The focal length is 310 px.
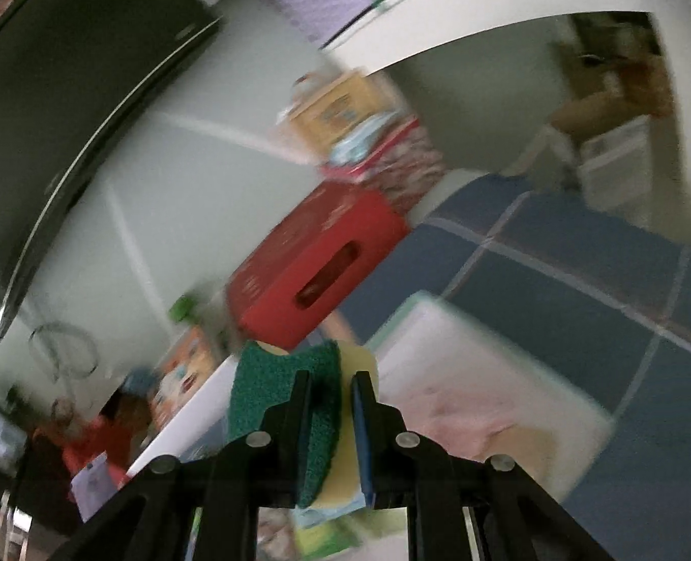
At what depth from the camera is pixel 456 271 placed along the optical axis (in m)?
0.342

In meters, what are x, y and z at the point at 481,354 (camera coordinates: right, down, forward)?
(0.123, 0.065, 0.255)

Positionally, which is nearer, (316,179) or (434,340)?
(434,340)

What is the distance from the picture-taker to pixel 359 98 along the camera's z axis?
61.7cm

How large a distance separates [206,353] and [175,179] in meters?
0.404

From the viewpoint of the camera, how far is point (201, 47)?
16.97 inches

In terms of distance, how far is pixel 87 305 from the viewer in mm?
606

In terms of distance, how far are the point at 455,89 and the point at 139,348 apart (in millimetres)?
1211

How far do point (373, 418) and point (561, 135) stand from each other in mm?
579

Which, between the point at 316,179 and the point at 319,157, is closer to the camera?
the point at 319,157

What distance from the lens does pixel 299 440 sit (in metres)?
0.078

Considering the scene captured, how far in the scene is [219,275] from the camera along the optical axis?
0.738m

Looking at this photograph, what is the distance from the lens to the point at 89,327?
623mm

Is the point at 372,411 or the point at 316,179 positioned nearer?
the point at 372,411

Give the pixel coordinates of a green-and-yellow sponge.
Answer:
(284,397)

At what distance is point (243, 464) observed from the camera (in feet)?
0.205

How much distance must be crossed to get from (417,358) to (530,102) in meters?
1.212

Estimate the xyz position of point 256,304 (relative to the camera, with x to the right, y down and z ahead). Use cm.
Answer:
(-15.6, 4.1, 52.8)
